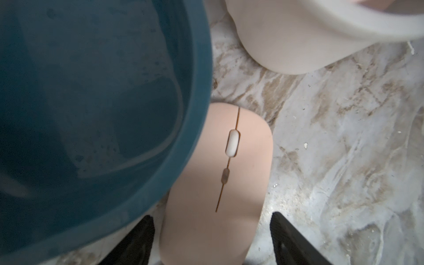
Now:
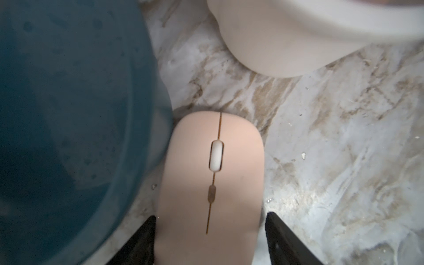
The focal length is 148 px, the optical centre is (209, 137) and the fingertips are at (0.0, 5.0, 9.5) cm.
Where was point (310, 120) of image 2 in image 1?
[311, 114]
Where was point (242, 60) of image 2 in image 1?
[255, 57]
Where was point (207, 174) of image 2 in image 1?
[223, 158]
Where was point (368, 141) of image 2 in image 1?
[360, 134]
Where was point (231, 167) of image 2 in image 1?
[245, 154]
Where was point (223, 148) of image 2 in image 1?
[239, 137]
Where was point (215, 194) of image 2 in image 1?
[228, 176]
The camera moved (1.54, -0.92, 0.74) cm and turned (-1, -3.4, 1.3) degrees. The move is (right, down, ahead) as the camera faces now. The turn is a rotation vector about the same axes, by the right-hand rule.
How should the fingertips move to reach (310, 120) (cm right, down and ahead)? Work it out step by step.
In image 1: (311, 114)
Lens distortion: small
Without the rotation = (311, 114) rotated by (1, 3.4, -1.3) degrees = (324, 108)
Shift in x = 324 - 310 = 14 px
Pixels from centre = 324 - 209 = 115 px
Depth = (focal length * move right - pixels from centre * move ahead) / shift = (148 * 1.54 - 115 * 0.74) / 14 = (227.92 - 85.1) / 14 = 142.82 / 14 = 10.2 cm
Right of the camera = (x - centre x) * depth / focal length = (310 - 209) * 10.2 / 148 = 7.0 cm
Down from the camera = (y - centre y) * depth / focal length = (120 - 137) * 10.2 / 148 = -1.2 cm
Offset = (right, down, depth) - fingertips = (7.0, -1.2, 10.2) - (0.0, 5.0, 9.5) = (7.0, -6.2, 0.7) cm
Between the fingers? no
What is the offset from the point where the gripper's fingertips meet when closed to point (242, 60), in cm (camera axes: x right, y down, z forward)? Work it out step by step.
In image 1: (255, 57)
Lens distortion: small
Without the rotation = (255, 57) rotated by (1, 3.4, -1.3) degrees = (263, 51)
Shift in x = 263 - 242 = 21 px
Pixels from centre = 263 - 209 = 54 px
Depth = (focal length * move right - pixels from centre * move ahead) / shift = (148 * 1.54 - 54 * 0.74) / 21 = (227.92 - 39.96) / 21 = 187.96 / 21 = 9.0 cm
Right of the camera: about 2.0 cm
Down from the camera: about -4.4 cm
Offset = (right, down, depth) - fingertips = (2.0, -4.4, 9.0) - (0.0, 5.0, 9.5) = (2.0, -9.4, -0.5) cm
Between the fingers? no
